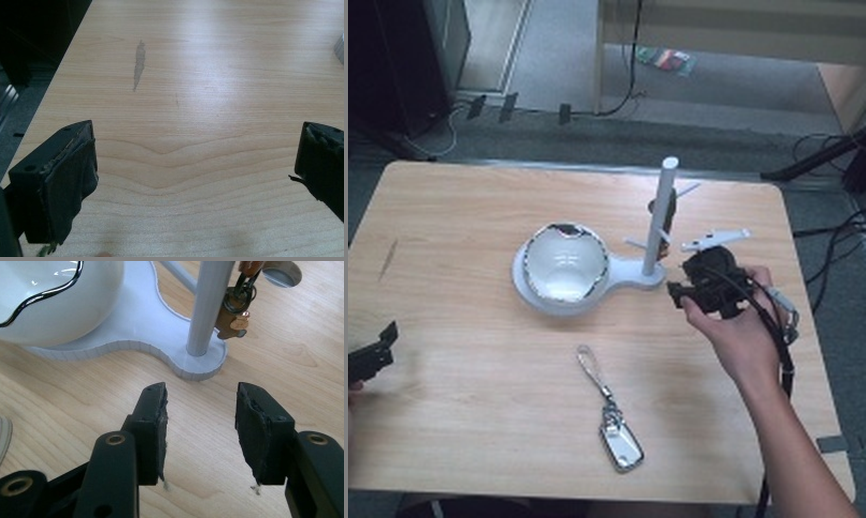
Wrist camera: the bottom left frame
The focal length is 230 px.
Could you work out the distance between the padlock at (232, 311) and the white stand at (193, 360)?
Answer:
Somewhere around 5.9 centimetres.
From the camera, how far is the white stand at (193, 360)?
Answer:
I'd say 21.6 centimetres.
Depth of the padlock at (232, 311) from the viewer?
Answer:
Roughly 17.3 centimetres from the viewpoint.
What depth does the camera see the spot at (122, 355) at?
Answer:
23.1 centimetres or so.
